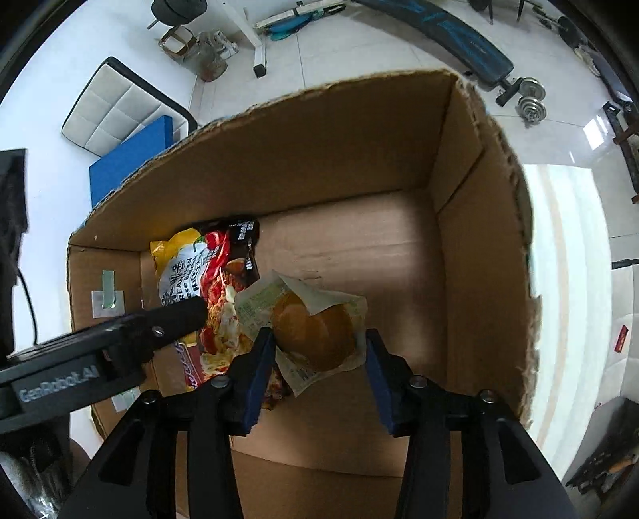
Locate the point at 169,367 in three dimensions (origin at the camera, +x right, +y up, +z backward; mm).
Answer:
(-171, -114, -232)

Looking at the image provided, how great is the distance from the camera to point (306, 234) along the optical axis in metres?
0.18

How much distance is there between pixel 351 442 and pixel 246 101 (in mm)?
1346

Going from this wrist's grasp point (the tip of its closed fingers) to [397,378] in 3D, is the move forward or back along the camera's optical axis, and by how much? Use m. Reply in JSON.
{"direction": "back", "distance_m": 0.053}

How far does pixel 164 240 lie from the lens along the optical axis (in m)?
0.21

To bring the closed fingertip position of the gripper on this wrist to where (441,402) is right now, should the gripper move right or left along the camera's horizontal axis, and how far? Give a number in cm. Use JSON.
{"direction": "right", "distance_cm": 3.7}

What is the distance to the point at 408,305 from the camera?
0.530 ft

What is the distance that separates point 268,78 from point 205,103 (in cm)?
40.9

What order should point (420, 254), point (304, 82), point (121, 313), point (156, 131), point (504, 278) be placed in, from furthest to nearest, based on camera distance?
point (304, 82) > point (156, 131) > point (121, 313) > point (420, 254) > point (504, 278)

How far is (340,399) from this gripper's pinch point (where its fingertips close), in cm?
8.5

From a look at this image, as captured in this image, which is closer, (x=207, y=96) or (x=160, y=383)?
(x=160, y=383)

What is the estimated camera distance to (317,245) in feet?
0.60

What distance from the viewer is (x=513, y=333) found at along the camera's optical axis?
6.6 centimetres

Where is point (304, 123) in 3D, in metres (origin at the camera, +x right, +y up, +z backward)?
(-0.006, 0.064, -0.095)

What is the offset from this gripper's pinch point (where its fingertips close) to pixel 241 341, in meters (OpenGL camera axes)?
(-0.057, -0.016, -0.040)

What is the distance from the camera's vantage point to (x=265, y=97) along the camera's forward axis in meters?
0.95

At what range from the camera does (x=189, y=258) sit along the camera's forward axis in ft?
0.62

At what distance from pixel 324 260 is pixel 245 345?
0.280ft

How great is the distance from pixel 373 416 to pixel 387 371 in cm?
12.1

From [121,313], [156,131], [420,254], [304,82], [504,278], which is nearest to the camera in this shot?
[504,278]

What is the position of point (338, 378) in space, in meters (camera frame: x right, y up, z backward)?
(0.017, -0.085, -0.177)

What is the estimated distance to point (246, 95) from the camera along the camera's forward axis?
0.99 m

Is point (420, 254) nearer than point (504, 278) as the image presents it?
No

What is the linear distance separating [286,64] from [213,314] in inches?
52.49

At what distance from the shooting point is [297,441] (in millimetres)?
187

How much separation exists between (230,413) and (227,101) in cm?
142.9
